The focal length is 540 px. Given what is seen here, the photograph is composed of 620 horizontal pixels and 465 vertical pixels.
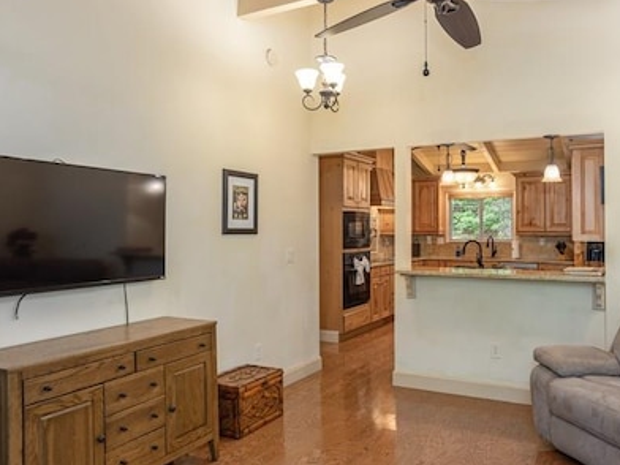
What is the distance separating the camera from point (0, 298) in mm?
2930

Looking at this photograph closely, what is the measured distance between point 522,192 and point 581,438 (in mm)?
5107

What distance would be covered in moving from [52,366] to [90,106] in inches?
62.9

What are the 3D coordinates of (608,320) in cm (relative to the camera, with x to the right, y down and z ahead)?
(231, 68, 395)

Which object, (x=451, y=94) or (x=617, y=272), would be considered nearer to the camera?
(x=617, y=272)

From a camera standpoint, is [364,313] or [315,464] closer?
[315,464]

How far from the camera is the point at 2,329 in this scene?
2953mm

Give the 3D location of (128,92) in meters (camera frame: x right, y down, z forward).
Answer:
(-1.17, -0.92, 3.62)

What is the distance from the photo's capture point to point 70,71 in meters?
3.28

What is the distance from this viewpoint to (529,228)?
296 inches

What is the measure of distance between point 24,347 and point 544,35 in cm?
420

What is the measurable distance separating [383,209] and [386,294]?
4.21ft

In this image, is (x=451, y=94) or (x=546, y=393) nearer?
(x=546, y=393)

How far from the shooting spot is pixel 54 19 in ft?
10.5

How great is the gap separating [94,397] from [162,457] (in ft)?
1.99

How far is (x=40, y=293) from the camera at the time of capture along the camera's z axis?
10.1ft

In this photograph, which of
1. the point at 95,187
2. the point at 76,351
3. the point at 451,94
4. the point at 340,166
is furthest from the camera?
the point at 340,166

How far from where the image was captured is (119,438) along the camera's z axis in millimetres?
2901

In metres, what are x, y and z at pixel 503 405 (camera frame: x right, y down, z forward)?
(1.60, 1.42, 4.28)

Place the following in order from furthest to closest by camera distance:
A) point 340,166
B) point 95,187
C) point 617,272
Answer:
point 340,166 → point 617,272 → point 95,187

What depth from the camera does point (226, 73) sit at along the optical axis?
440cm

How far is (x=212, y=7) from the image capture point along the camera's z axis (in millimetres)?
4261

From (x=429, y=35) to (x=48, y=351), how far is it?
3.82m
